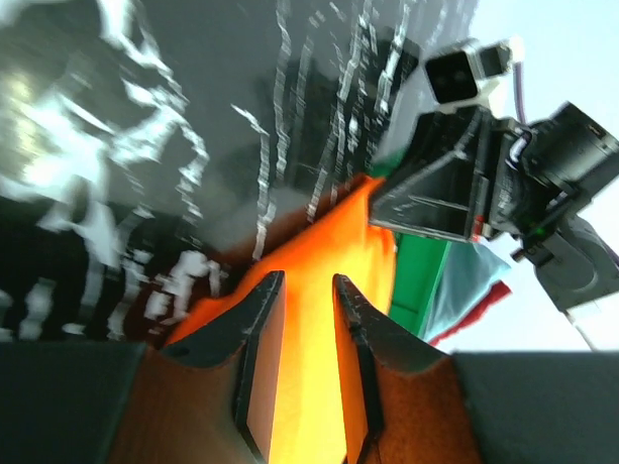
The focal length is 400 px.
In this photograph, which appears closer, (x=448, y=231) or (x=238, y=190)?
(x=238, y=190)

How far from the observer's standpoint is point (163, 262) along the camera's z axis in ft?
0.354

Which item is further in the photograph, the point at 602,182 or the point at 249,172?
the point at 602,182

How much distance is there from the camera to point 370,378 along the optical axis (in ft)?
0.205

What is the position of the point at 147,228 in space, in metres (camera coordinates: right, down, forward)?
(-0.040, -0.001, 0.098)

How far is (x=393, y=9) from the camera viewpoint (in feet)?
0.717

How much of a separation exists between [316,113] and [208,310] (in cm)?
9.3

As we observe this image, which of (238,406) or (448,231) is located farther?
(448,231)

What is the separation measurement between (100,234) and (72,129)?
0.024 m

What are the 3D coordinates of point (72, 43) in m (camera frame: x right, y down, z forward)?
(-0.041, -0.033, 0.068)

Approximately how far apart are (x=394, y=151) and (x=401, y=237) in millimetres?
220

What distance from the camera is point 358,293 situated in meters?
0.119

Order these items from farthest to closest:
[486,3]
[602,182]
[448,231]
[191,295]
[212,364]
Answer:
[486,3] → [602,182] → [448,231] → [191,295] → [212,364]

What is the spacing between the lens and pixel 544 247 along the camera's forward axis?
1.115 feet

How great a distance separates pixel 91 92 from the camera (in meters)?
0.074

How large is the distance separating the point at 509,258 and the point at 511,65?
48.0 cm

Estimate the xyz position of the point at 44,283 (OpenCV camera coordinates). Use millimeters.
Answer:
(-52, 10, 78)

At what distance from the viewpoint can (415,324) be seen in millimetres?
553

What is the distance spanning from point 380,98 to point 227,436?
0.225 metres

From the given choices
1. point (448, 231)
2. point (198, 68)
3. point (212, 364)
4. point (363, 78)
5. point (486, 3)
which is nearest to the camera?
point (212, 364)

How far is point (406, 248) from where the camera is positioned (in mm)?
530

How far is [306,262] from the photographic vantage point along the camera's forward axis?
0.179 meters

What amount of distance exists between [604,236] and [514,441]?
0.750 metres
